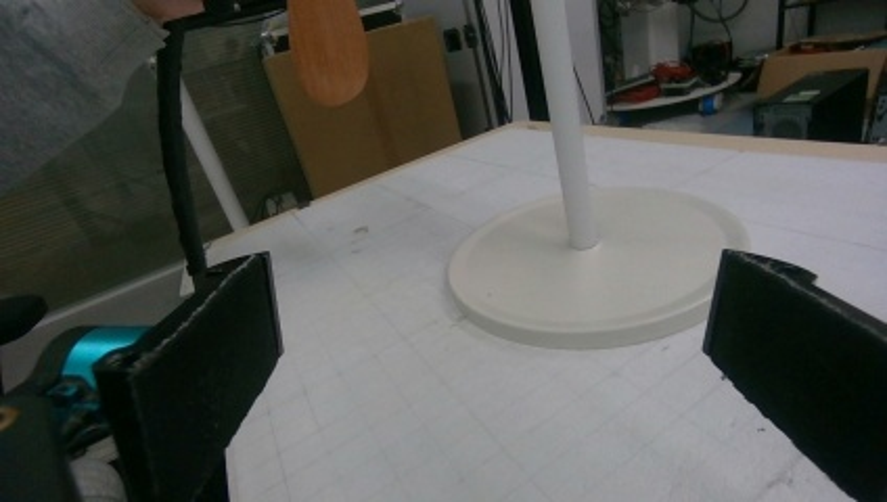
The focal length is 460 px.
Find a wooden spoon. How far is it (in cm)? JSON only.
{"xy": [327, 36], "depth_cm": 32.2}
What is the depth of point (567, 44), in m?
0.278
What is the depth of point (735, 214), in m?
0.338
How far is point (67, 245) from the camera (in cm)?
245.2
